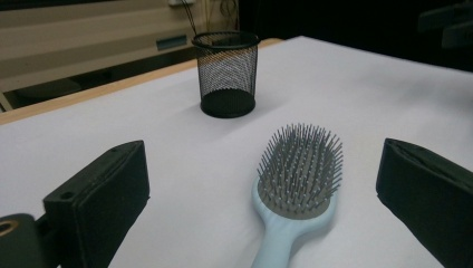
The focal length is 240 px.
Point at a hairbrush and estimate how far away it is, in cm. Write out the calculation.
Pixel: (296, 185)
Endpoints: (252, 195), (335, 195)
Span in pixels = 335 - 252 = 83 px
Physical span ≈ 6.8 cm
Distance = focal length * physical span / span in pixels = 240 * 6.8 / 83 = 19.7 cm
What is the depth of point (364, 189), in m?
0.23
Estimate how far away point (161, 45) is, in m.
1.49
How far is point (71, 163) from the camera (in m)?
0.26
